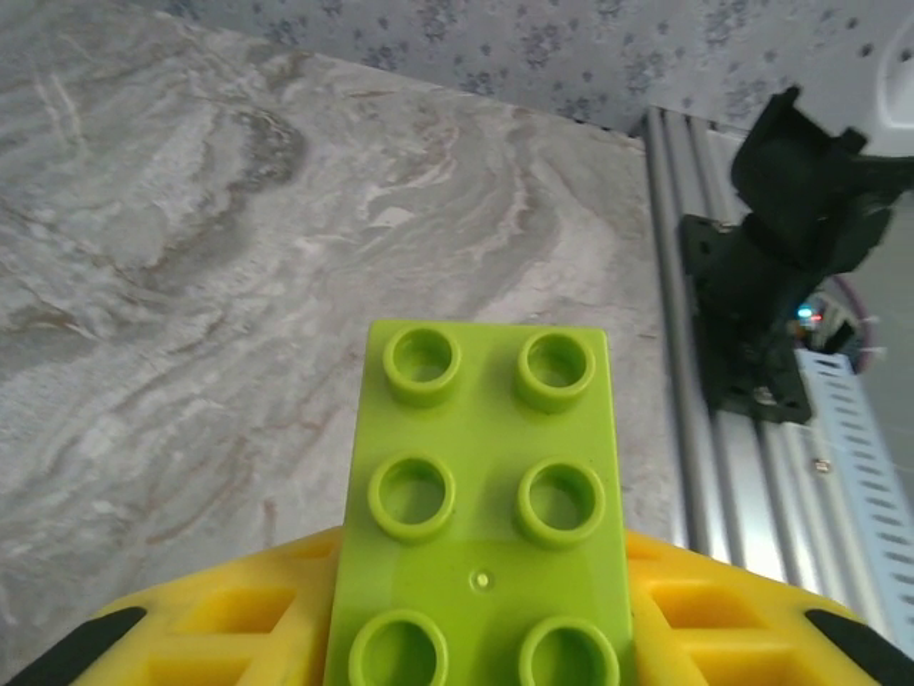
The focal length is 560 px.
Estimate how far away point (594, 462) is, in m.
0.07
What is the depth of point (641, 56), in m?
0.59
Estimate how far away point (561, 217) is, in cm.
45.4
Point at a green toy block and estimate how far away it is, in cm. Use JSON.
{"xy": [480, 578], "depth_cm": 6.0}
